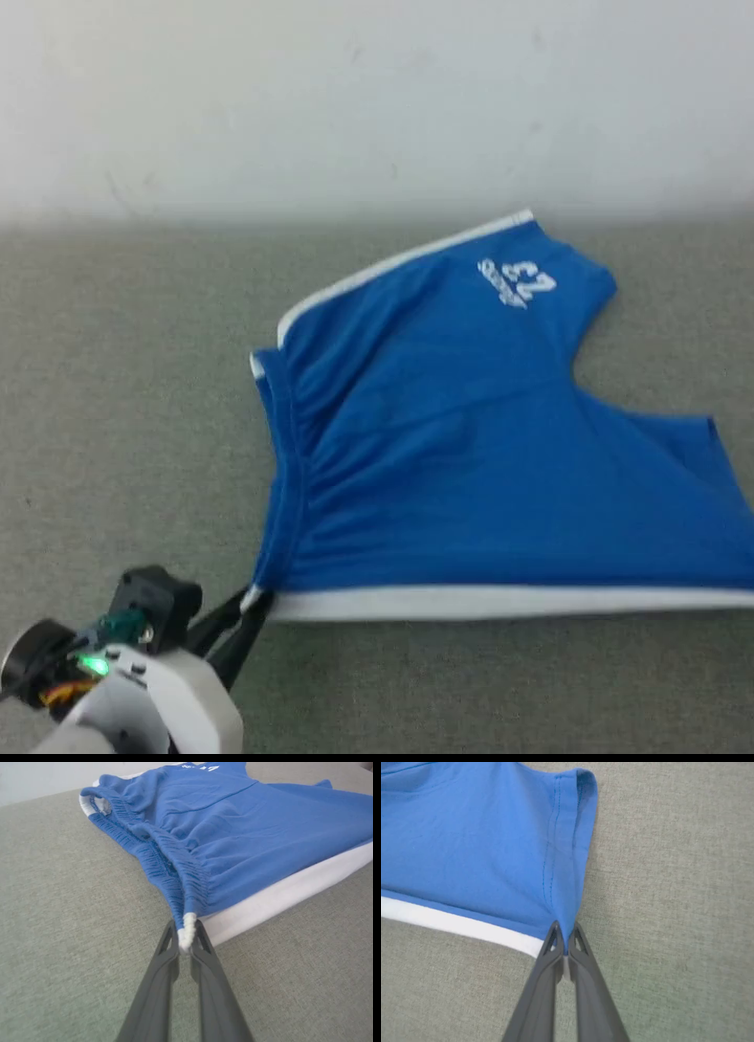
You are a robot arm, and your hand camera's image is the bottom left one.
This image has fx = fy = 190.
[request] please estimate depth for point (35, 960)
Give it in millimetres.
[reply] Point (35, 960) has a depth from the camera of 129 mm.
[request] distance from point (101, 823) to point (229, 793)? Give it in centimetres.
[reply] The segment joining point (101, 823) and point (229, 793) has a length of 17.2 cm.
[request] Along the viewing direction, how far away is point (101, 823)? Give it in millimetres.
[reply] From where the picture was taken, point (101, 823) is about 204 mm away.
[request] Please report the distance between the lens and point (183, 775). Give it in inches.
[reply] Point (183, 775) appears at a camera distance of 11.3 in.
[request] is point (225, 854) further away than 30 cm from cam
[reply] no
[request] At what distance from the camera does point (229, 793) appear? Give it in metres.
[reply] Measured from the camera, point (229, 793) is 0.262 m away.
